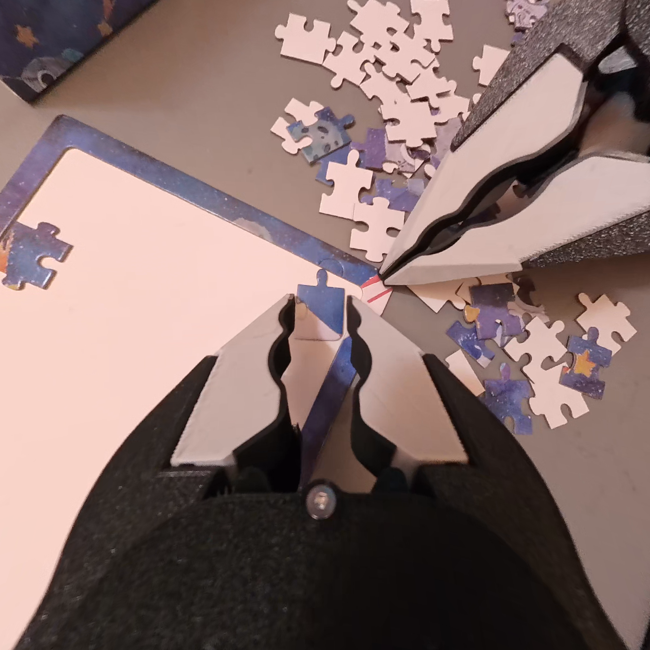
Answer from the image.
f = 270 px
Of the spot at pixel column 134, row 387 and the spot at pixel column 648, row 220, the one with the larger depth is the spot at pixel column 134, row 387.
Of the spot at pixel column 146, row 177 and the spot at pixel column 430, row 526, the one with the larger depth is the spot at pixel column 146, row 177.
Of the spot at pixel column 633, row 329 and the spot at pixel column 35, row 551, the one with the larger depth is the spot at pixel column 633, row 329.
